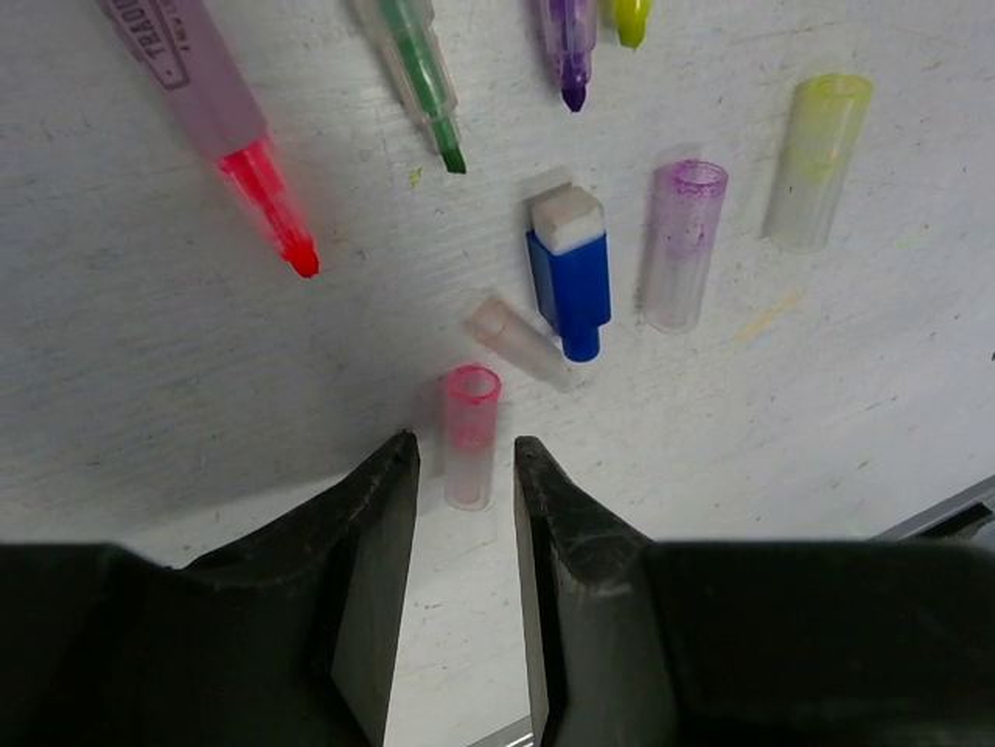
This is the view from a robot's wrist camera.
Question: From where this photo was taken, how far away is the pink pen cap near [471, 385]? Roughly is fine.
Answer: 14cm

